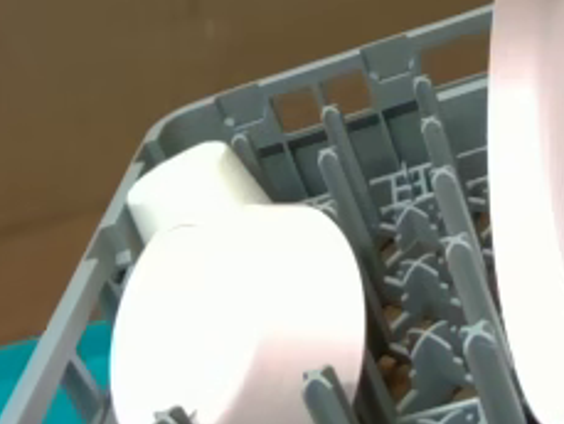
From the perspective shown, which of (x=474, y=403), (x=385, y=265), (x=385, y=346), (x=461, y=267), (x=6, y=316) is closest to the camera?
(x=461, y=267)

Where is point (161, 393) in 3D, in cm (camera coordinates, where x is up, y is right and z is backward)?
(-6.5, -4.2, -30.1)

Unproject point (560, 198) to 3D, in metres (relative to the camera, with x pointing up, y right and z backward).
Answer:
(0.006, 0.120, -0.334)

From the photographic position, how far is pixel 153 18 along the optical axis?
0.604 m

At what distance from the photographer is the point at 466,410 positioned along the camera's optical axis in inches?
12.68

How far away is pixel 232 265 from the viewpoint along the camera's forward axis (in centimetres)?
30.5

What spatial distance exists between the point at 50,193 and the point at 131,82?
13.0cm

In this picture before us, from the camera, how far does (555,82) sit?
0.333 metres

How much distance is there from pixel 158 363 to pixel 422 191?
0.243 metres

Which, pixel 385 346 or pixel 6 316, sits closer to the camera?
pixel 385 346

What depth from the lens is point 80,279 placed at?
0.364 m

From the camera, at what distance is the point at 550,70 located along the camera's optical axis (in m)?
0.334

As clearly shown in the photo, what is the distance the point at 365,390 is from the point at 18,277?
39.3 centimetres

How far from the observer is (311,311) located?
29.2 centimetres

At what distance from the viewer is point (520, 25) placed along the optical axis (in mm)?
346

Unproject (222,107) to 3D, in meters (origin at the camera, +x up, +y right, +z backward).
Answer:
(0.065, -0.035, -0.497)

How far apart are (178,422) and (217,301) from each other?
45mm

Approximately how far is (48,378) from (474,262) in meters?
0.165

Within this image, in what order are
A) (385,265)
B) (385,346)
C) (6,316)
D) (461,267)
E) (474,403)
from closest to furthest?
(461,267)
(474,403)
(385,346)
(385,265)
(6,316)

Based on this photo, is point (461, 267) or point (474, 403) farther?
point (474, 403)

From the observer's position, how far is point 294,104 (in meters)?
0.491

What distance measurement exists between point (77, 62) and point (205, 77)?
0.328 ft

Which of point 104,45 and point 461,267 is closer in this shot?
point 461,267
